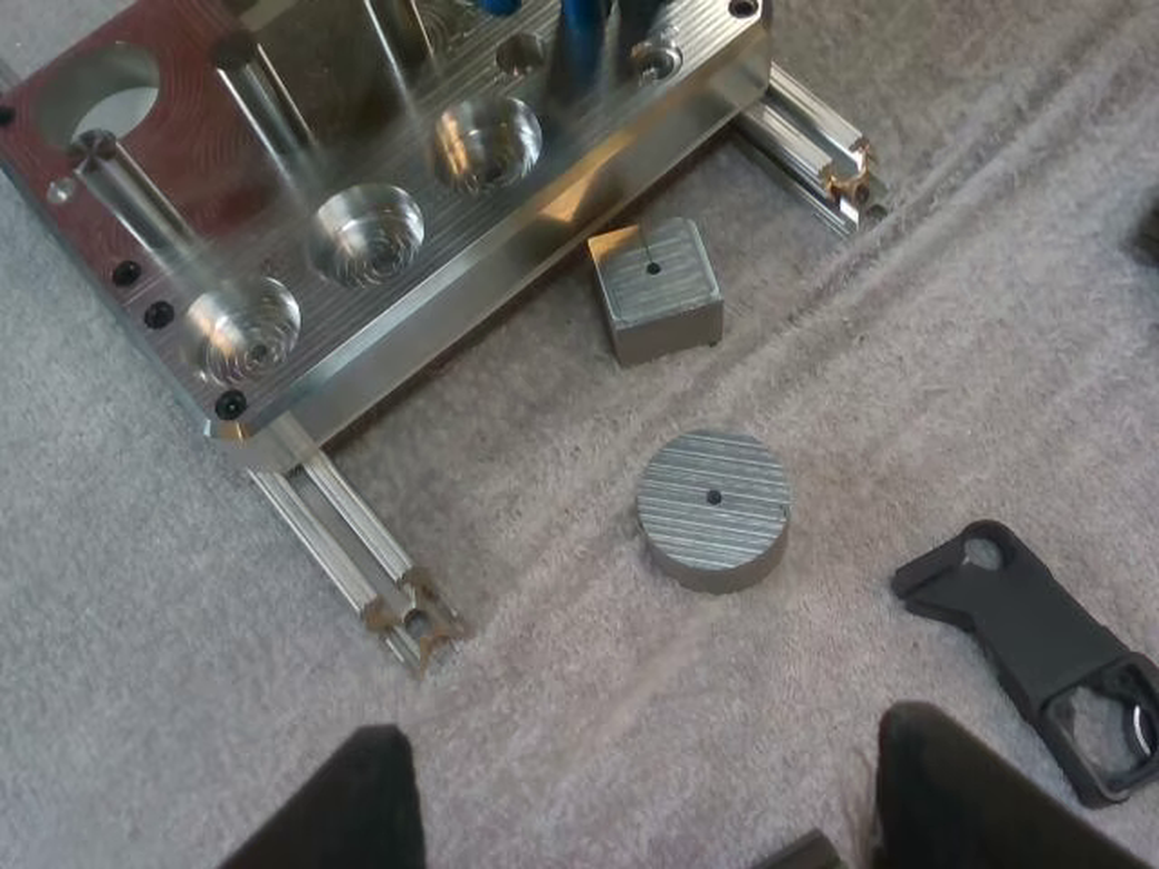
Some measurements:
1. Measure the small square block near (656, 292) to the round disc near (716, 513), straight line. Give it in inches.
3.3 in.
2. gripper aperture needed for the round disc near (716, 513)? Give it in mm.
49 mm.
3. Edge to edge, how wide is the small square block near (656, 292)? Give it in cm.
4.1 cm.
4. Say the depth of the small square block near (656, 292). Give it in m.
0.387 m.
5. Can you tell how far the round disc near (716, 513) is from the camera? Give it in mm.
354 mm.
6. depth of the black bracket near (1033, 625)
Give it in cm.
34.3 cm.
